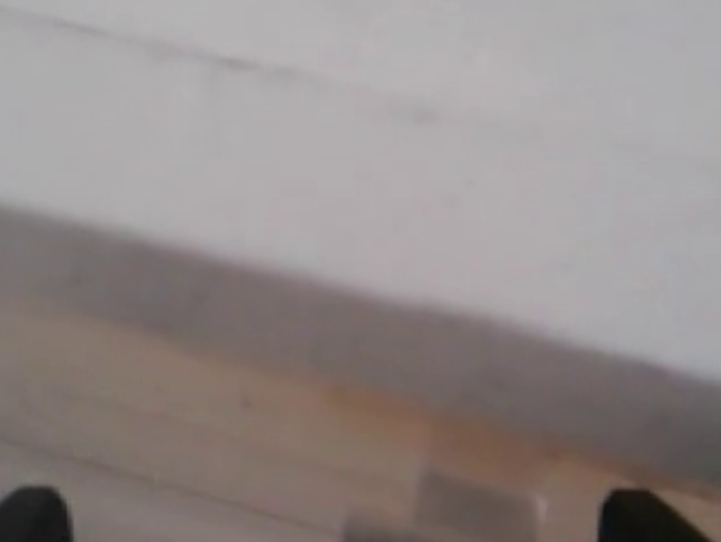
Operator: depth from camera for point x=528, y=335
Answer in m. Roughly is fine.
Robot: The depth is 0.08 metres.
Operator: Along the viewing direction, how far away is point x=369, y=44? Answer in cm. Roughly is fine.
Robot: Depth: 10 centimetres.
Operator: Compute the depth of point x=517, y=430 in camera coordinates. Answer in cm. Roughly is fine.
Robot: About 9 centimetres.
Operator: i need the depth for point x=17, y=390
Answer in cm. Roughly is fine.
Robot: It's about 16 centimetres away.
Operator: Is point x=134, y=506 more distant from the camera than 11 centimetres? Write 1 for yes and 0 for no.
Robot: 1
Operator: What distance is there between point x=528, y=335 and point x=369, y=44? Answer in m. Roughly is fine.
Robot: Roughly 0.03 metres.
